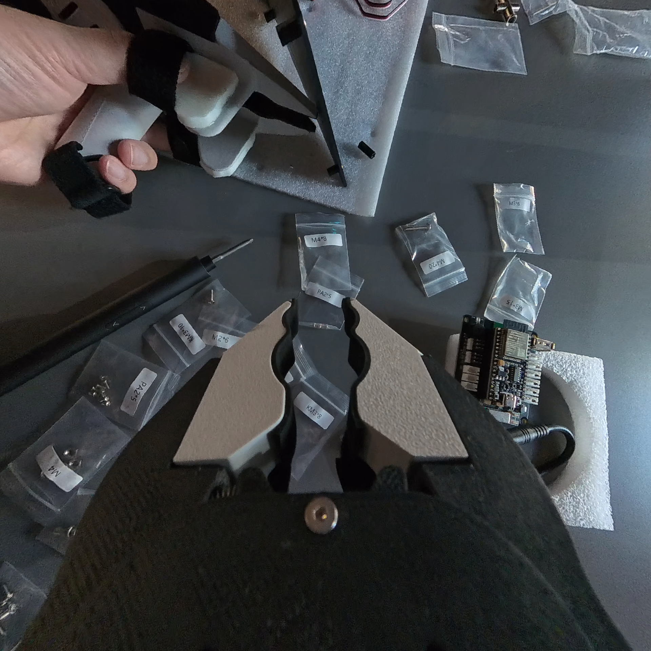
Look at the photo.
whats closer to the camera point (x=147, y=195) or point (x=19, y=61) point (x=19, y=61)
If you measured from the camera, how much farther would point (x=409, y=157) be than point (x=217, y=24)? (Unit: cm) roughly 9.3 cm
Estimate the distance between the camera and point (x=273, y=264). (Unit: cm) roughly 20.7 cm
In this picture, how far from the camera is point (x=513, y=605)? (Unit: cm) roughly 4.0 cm
Measure how far point (x=147, y=195) and point (x=217, y=24) are from each other. (Unit: cm) roughly 11.6 cm
How far away does point (x=258, y=251) sit from the point where this was shot? (Unit: cm) roughly 20.8 cm
dist point (x=19, y=61) to point (x=258, y=251)? (Unit: cm) roughly 13.6 cm
Calculate the distance from point (x=513, y=605) to point (x=409, y=157). (Unit: cm) roughly 27.7 cm
